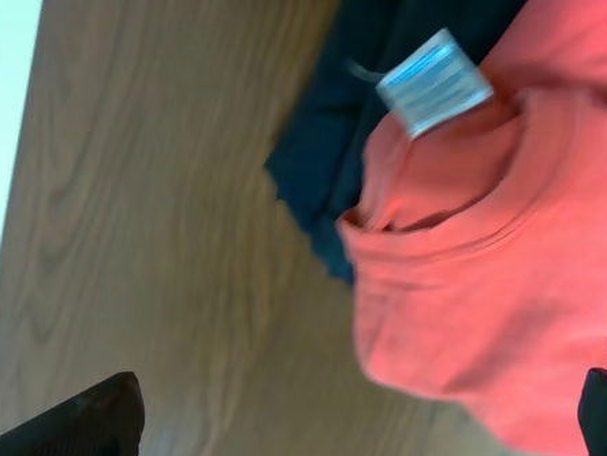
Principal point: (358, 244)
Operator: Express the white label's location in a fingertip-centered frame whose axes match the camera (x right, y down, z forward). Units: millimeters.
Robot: 30, -96, 79
